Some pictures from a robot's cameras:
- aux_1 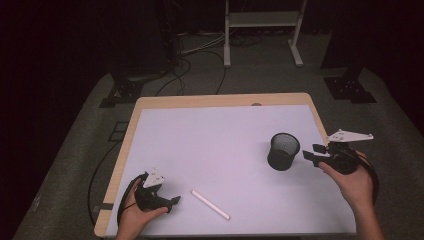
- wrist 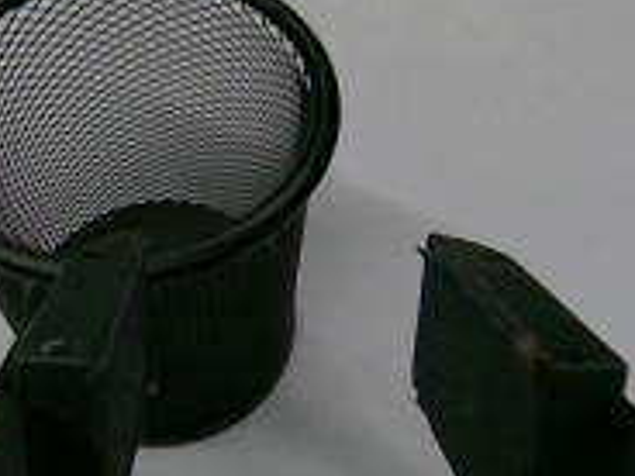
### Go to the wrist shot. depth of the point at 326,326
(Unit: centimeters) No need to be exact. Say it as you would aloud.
twenty-four centimetres

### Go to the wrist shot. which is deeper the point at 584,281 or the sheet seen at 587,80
the sheet seen at 587,80

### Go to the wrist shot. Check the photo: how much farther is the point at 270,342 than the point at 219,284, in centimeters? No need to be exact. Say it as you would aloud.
four centimetres

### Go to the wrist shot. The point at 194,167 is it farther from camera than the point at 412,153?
no

